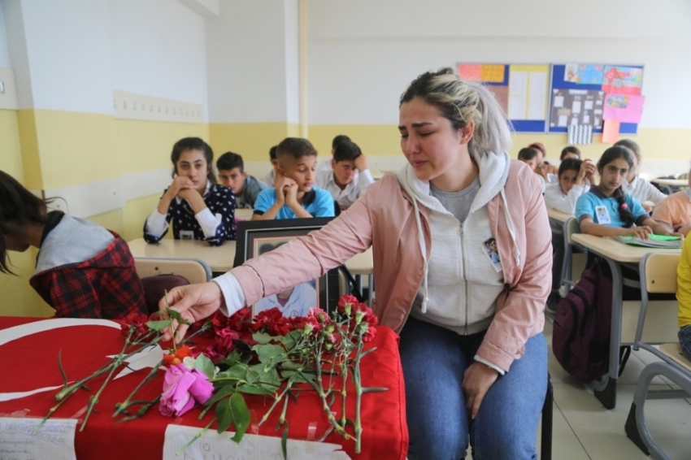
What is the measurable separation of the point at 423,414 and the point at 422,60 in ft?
17.2

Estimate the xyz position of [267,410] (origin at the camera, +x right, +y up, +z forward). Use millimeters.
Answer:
(-122, -281, 739)

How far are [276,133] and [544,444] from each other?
4.09 m

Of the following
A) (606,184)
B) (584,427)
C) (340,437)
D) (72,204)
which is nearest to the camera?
(340,437)

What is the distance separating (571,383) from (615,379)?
0.29 metres

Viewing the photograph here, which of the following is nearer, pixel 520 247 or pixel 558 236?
pixel 520 247

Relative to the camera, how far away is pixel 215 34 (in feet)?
15.5

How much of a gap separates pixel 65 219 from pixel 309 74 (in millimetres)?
4682

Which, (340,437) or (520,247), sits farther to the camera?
(520,247)

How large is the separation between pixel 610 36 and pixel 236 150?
4.56 m

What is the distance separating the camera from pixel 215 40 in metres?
4.73

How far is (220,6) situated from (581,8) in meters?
4.10

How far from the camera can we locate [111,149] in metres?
2.83

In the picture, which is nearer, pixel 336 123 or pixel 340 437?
pixel 340 437

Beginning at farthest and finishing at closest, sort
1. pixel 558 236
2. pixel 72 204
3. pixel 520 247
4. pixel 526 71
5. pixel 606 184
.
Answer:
pixel 526 71
pixel 558 236
pixel 606 184
pixel 72 204
pixel 520 247

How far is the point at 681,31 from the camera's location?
222 inches

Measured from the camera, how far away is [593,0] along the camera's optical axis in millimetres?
5543

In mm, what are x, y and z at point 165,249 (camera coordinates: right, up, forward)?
(-915, -101, 2420)

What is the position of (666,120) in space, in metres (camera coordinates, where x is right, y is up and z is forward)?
(4.00, 1.36, 5.94)

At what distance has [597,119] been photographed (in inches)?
231

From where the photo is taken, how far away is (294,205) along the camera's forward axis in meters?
2.31

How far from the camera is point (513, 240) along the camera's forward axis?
1.33 meters

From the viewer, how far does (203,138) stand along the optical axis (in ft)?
15.3
